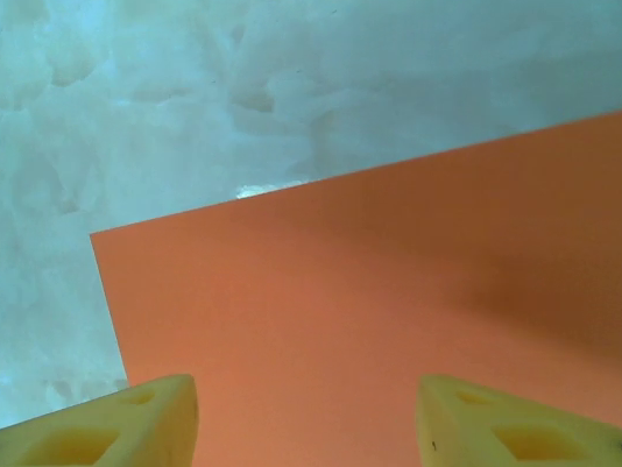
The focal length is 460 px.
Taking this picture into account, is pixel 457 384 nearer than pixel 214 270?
Yes

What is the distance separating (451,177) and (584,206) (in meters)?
0.03

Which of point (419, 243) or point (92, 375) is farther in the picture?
point (92, 375)

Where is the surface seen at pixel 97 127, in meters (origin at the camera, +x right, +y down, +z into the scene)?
(-0.071, -0.035, 0.150)

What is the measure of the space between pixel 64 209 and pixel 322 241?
0.10 meters

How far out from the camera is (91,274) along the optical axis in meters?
0.16

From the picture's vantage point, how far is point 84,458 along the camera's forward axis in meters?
0.07

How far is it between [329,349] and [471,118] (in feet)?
0.24

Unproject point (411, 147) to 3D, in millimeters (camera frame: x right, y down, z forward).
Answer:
(24, -21, 111)

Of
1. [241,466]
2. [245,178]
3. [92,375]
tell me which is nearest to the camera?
[245,178]

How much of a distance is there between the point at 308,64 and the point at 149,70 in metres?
0.05

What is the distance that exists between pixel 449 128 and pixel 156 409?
0.278ft

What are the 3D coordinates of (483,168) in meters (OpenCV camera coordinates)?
(0.040, -0.015, 0.106)

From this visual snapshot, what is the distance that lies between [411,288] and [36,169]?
5.53 inches

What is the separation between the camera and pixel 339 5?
4.38 inches

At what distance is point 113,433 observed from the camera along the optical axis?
69mm

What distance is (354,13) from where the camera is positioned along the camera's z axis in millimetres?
110

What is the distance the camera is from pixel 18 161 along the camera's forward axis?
0.17 m

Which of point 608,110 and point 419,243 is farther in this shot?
point 419,243

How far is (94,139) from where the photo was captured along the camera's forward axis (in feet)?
0.50

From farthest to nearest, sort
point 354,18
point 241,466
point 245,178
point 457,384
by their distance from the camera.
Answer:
point 241,466 → point 245,178 → point 354,18 → point 457,384

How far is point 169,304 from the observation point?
15.2 centimetres

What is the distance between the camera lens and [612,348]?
10.2 cm
